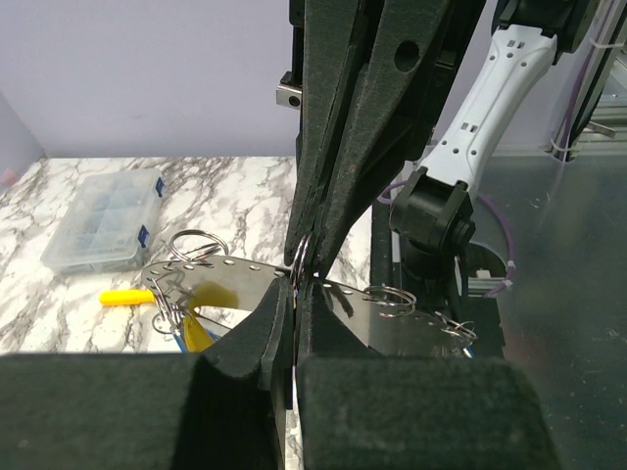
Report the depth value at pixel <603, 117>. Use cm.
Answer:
70.6 cm
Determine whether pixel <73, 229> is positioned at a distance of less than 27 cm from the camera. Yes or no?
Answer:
no
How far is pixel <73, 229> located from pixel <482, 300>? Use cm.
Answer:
59.5 cm
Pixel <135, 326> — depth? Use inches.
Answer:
19.6 in
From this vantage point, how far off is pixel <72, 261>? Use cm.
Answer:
54.0 cm
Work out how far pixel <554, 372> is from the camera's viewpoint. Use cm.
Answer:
41.1 cm
